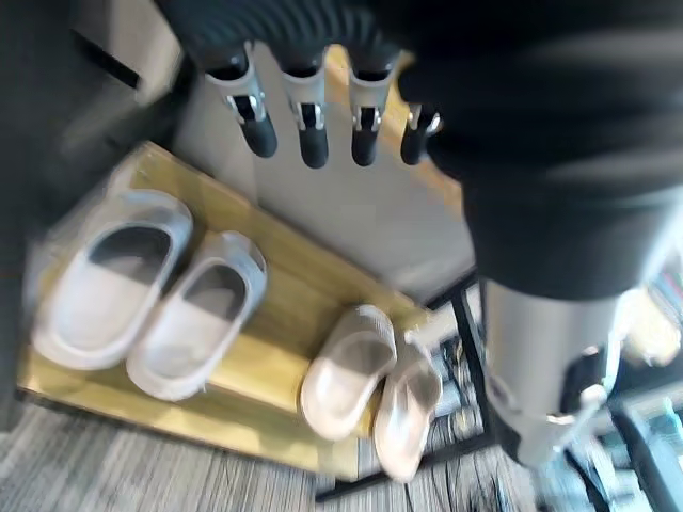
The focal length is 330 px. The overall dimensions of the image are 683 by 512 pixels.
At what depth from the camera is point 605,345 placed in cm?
8.5

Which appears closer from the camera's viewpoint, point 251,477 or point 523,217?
point 523,217

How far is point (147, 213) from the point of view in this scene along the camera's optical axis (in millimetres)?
397

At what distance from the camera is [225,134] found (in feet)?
1.55

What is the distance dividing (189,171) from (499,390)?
1.609 ft

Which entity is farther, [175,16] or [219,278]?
[219,278]

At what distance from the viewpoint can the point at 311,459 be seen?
62.4 centimetres

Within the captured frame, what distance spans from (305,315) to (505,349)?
1.601ft

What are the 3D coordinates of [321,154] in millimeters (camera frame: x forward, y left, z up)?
(169, 14, 61)

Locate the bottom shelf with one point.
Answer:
(280, 344)

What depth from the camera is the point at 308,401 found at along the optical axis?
445 millimetres

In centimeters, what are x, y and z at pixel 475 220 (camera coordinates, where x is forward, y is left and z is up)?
(7.7, -2.9, 1.3)

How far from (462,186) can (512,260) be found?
2.1cm

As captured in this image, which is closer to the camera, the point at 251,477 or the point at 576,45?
the point at 576,45

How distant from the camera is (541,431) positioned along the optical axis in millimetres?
115

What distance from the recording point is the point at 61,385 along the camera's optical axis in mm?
448

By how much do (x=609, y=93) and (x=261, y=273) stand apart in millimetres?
483

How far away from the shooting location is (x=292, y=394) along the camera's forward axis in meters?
0.46
